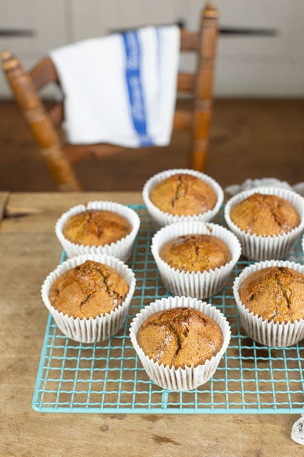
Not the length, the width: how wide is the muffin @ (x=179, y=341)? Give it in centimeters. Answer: 7.2
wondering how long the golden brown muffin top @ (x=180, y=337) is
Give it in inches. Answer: 2.5
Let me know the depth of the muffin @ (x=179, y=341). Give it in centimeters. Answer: 60.4
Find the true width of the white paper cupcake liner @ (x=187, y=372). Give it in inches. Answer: 2.7
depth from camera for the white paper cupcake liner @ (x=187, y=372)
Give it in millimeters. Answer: 594
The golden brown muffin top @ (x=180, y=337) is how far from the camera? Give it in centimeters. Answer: 60.5
